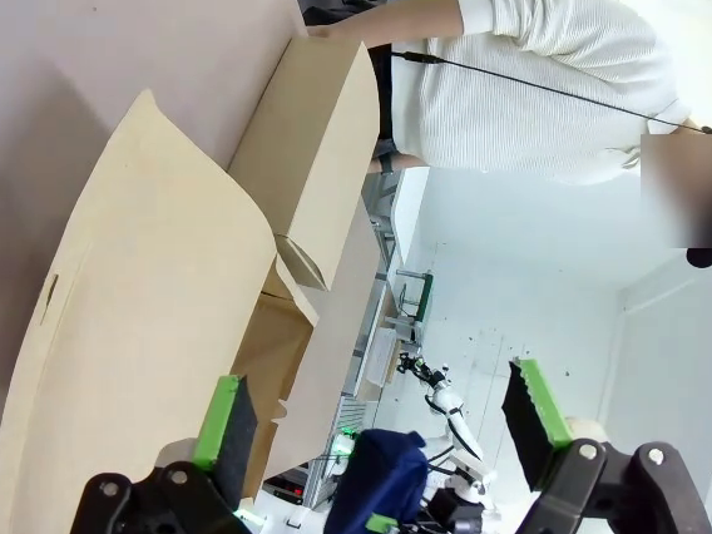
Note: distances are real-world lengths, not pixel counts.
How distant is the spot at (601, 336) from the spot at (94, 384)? 391.7 cm
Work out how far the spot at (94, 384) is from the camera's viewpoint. 20.0 cm
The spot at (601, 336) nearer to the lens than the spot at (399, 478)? no
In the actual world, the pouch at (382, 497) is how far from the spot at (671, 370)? 303.3 cm
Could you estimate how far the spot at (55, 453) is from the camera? 17.3 cm
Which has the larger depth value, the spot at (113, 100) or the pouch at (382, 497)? the pouch at (382, 497)
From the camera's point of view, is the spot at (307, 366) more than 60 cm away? yes
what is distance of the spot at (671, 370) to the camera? 257.3 cm
